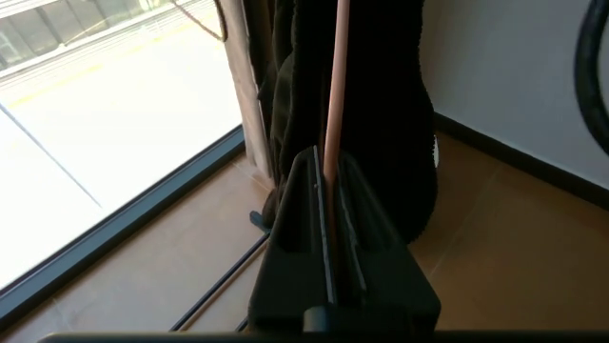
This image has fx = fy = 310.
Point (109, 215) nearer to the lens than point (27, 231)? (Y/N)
N
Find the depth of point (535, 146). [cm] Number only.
125
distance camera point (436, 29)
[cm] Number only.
127
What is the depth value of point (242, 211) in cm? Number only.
127
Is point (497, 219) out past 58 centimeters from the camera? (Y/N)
Y
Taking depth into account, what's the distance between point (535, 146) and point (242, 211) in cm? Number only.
123
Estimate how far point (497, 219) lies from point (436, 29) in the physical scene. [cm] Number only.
81
